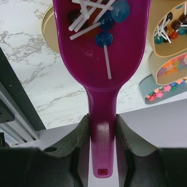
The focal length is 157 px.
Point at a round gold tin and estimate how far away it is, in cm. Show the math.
Position in the image: (49, 25)
Edge pixels: (46, 10), (51, 49)
Apparent size = √((51 - 46)² + (49 - 10)²) = 39 px
Real size ≈ 5.1 cm
Distance = focal length × real size / apparent size = 157 × 5.1 / 39 = 20.5 cm
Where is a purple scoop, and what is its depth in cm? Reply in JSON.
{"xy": [102, 48], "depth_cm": 10.9}
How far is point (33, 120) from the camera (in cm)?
46.1
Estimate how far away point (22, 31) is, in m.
0.20
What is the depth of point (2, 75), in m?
0.28
